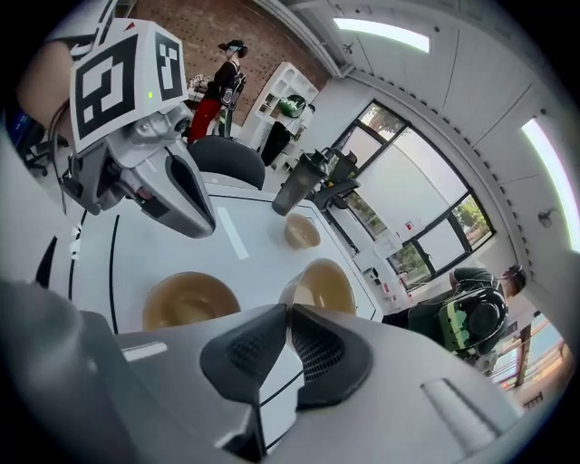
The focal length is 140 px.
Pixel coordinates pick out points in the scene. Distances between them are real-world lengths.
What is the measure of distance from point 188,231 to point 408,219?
10.407 feet

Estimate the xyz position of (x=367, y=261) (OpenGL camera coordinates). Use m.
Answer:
(1.367, -0.476, -2.208)

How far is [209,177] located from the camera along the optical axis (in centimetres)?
59.9

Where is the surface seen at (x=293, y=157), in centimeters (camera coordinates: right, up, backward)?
(7.2, 180.9, -294.7)

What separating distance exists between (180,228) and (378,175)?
3.214 meters

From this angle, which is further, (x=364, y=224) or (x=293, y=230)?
(x=364, y=224)

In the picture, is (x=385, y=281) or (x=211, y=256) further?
(x=385, y=281)

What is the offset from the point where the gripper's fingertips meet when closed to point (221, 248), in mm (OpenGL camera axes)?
(-131, 24, -152)

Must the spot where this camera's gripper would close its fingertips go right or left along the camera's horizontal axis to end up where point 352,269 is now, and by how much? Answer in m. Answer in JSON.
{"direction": "right", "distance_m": 0.253}

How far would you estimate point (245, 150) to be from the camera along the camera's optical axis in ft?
2.172

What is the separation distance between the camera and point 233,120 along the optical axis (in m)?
2.207

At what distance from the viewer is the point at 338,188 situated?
1302 mm

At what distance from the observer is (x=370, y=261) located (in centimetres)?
217.3

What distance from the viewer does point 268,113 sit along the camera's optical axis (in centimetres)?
222.6

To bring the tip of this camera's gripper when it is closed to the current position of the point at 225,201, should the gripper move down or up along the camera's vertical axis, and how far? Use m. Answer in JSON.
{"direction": "up", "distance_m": 0.140}

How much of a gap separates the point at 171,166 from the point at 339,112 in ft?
12.208

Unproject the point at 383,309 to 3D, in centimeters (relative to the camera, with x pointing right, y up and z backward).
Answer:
(172.6, -138.2, -204.5)

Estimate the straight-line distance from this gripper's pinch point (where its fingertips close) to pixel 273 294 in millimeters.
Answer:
176

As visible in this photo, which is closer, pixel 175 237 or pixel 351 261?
pixel 175 237

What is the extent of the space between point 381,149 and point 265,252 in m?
3.205

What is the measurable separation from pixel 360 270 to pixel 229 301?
2611 millimetres

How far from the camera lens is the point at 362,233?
2.531m

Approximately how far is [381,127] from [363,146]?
573mm

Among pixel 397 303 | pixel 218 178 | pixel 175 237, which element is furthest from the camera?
pixel 397 303

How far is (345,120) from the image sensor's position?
93.33 inches

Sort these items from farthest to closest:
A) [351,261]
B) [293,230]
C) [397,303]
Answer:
[397,303], [351,261], [293,230]

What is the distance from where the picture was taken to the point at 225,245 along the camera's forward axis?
26.8cm
